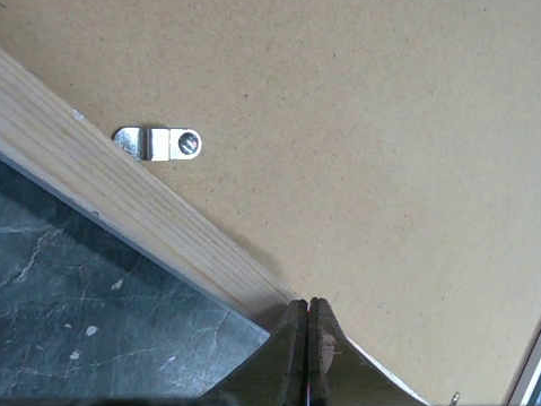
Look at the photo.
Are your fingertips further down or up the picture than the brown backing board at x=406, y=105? In the picture, the fingertips appear further down.
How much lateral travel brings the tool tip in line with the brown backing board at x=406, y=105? From here, 3.8 cm to the right.
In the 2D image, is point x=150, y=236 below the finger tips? No.
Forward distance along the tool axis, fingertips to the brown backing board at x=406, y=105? Approx. 7.9 cm.
